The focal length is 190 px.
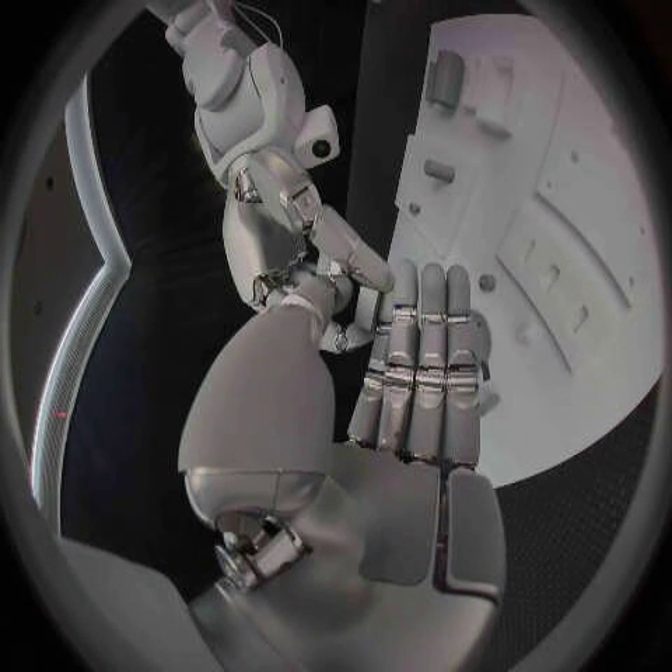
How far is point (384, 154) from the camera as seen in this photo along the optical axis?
34.5cm

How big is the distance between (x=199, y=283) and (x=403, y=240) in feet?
4.15

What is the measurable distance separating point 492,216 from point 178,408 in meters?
1.06

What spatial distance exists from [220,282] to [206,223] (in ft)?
2.23

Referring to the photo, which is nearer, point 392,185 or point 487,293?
point 487,293

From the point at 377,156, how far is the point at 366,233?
192 millimetres

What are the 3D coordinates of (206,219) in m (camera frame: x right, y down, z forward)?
(-1.128, -0.792, 1.271)

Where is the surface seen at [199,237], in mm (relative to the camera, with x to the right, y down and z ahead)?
(-1194, -673, 1287)

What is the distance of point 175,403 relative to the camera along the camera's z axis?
0.64 meters

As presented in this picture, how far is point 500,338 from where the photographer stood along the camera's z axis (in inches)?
6.35

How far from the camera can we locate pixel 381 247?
1.472 ft

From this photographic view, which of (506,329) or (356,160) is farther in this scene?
(356,160)

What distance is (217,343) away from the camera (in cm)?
82.7

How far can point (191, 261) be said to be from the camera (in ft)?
3.81

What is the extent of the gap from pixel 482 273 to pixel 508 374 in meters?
0.09

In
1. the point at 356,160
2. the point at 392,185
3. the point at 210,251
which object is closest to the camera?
the point at 392,185

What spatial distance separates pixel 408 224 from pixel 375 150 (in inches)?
8.63

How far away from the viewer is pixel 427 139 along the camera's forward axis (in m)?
0.20

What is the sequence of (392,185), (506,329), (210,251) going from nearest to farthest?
1. (506,329)
2. (392,185)
3. (210,251)

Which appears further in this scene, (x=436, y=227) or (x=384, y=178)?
(x=384, y=178)

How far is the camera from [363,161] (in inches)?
18.62

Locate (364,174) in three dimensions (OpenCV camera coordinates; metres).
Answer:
(0.071, -0.377, 0.481)

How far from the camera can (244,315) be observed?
0.92 metres
